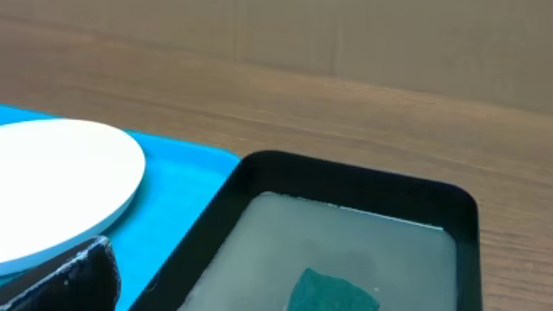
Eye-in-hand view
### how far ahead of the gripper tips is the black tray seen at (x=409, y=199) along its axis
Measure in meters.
approximately 0.239 m

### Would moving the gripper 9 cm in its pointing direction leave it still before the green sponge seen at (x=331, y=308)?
yes

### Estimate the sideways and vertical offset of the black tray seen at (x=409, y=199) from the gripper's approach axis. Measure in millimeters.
53 mm right; 167 mm down

